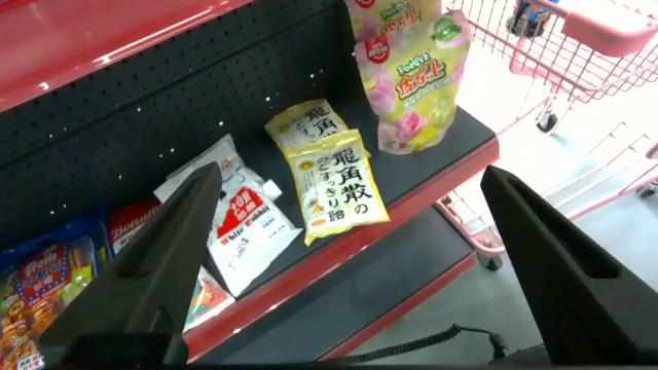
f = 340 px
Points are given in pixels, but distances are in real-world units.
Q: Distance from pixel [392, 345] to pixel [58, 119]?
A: approx. 85 cm
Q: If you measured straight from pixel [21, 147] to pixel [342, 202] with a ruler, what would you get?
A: approx. 47 cm
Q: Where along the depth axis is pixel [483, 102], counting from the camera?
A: approx. 124 cm
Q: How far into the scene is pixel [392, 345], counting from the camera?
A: approx. 89 cm
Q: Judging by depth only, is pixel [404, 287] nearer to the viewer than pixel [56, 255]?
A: no
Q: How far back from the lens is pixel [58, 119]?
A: approx. 49 cm
